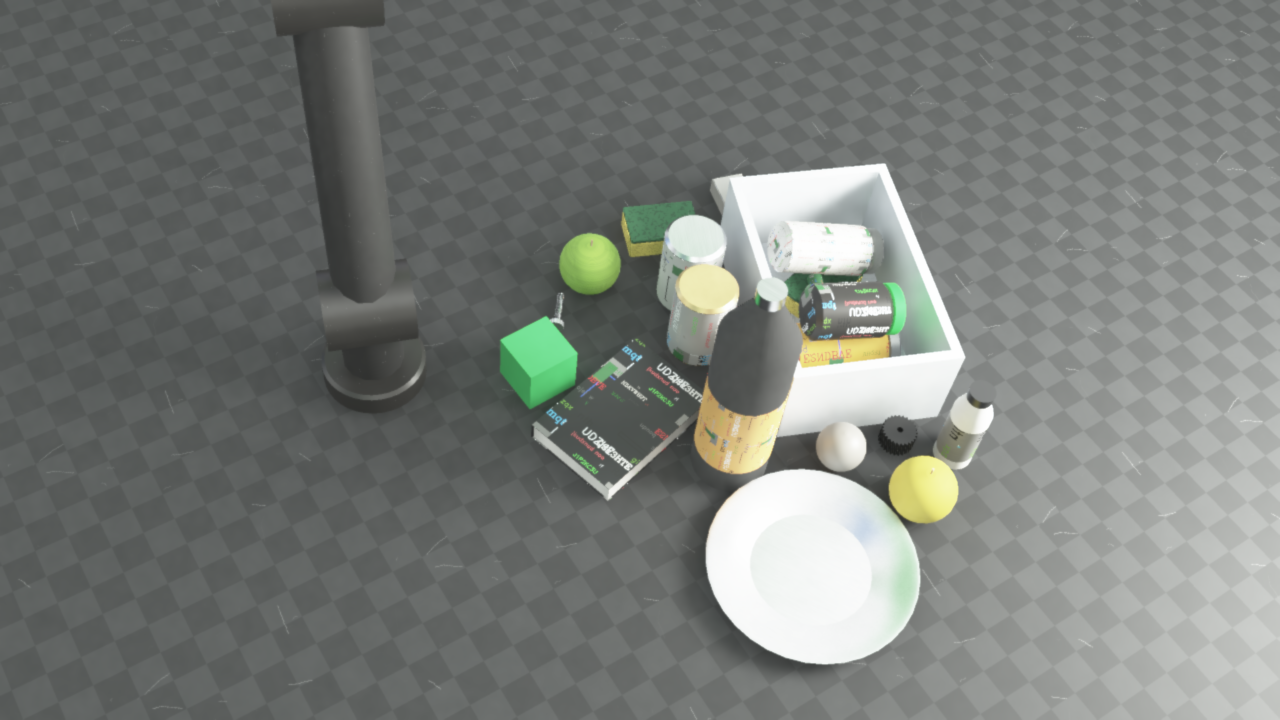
Operator: As seen in the photo, which lies farther from the camera: the plate at 812,566 or the point at 684,161?
Robot: The point at 684,161
Operator: As seen in the photo, which lies farther from the camera: the sponge at 650,225 or the point at 723,562?
Robot: The sponge at 650,225
Operator: As seen in the photo, which lies farther from the camera: the point at 1006,528 or the point at 1031,264?
Robot: The point at 1031,264
Operator: As seen in the photo, which lies farther from the camera: the point at 958,128 or the jar at 851,310?
Robot: The point at 958,128
Operator: distance the jar at 851,310 and the plate at 812,566
Use m.
Robot: Roughly 0.29 m
Operator: I'd like the distance from the camera to the bottle at 965,425. Use m.
Robot: Roughly 1.53 m
Operator: What's the depth to the point at 905,345 (m)?
Robot: Roughly 1.68 m
